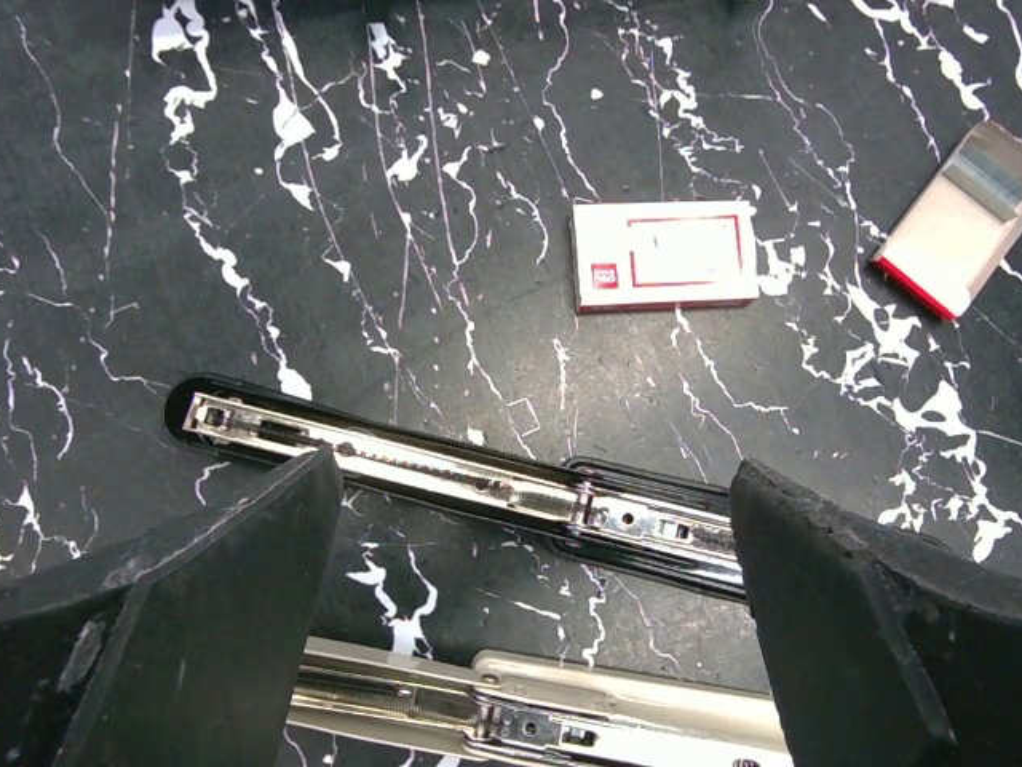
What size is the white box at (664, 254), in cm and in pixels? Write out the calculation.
True size ≈ 6.9 cm
Edge pixels: (573, 259), (753, 251)
Size in the image = √((753 - 573)² + (259 - 251)²) = 180 px
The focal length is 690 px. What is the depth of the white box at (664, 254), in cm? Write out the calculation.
Distance from the camera = focal length · true size / size in the image = 690 · 6.9 / 180 = 26.4 cm
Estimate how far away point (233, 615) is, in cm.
10.0
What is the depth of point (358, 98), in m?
0.273
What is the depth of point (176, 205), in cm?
26.3
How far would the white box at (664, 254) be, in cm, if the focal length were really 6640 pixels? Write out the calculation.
Distance from the camera = focal length · true size / size in the image = 6640 · 6.9 / 180 = 254.5 cm
